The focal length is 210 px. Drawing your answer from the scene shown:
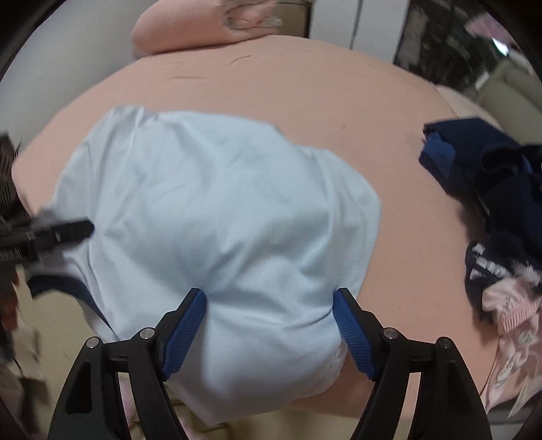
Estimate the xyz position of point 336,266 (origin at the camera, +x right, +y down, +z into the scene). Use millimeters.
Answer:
(39, 23, 124)

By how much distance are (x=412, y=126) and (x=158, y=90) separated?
21.19 inches

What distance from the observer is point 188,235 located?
0.404ft

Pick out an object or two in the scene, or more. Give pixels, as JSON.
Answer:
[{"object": "rolled pink blanket", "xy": [203, 26]}]

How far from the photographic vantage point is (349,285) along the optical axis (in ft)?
0.42

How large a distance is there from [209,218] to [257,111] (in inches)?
9.06

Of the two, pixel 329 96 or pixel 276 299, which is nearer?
pixel 276 299

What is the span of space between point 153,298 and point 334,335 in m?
0.12

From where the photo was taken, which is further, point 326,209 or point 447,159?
point 447,159

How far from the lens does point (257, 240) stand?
0.12 metres

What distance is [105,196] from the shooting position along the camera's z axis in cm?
15.3

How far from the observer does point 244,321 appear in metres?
0.11

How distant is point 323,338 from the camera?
10.4cm

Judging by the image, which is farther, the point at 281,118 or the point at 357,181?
the point at 281,118

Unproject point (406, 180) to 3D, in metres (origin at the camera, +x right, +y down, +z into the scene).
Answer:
(0.174, -0.064, 0.229)

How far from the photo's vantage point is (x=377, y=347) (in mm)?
67

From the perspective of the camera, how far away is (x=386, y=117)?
12.31 inches

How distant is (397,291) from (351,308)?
0.319ft
